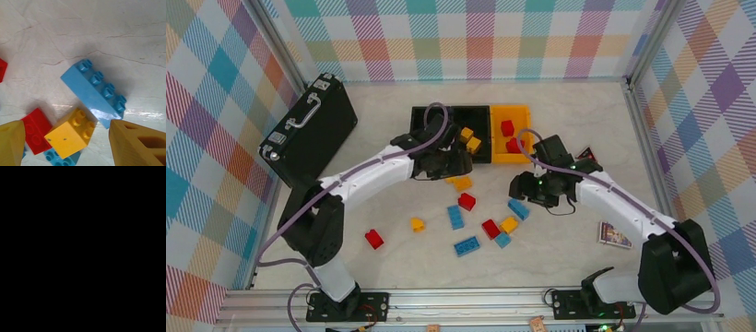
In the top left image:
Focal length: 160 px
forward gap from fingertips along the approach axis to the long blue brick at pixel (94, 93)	49 millimeters
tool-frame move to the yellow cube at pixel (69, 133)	Right: 4 millimeters, down: 57 millimeters, forward: 48 millimeters
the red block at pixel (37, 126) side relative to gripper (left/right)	Left
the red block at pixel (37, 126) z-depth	190 millimeters
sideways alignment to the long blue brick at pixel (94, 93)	Right: 25 millimeters
